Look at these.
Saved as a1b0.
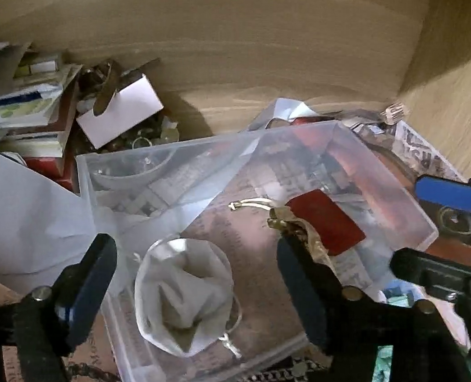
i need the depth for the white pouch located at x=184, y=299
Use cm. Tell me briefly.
About 13.9 centimeters.
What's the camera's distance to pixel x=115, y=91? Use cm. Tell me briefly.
Around 20.1 centimeters.
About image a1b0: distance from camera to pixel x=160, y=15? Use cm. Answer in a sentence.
The depth is 22.3 centimeters.
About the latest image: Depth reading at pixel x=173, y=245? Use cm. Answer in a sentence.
It's roughly 19.0 centimeters from the lens.
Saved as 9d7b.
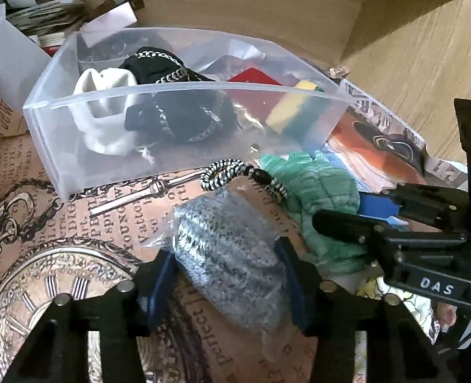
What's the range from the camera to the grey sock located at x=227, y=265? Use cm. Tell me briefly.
Maybe 10.0 centimeters.
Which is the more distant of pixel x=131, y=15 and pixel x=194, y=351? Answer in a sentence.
Pixel x=131, y=15 sits farther back.
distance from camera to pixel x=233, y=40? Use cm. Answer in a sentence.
The camera is 24.3 centimeters from pixel x=233, y=40.
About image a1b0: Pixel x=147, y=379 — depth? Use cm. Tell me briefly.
Looks like 14.9 centimeters.
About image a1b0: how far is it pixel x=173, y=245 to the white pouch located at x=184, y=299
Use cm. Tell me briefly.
Around 5.7 centimeters.
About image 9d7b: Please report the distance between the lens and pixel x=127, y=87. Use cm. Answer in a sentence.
Pixel x=127, y=87 sits about 9.3 centimeters away.
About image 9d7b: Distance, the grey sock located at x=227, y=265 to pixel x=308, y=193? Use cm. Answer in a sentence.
It's about 8.3 centimeters.
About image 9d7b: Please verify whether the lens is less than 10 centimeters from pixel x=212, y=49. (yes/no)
No.
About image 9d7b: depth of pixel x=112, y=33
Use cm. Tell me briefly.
Estimated at 16.6 centimeters.
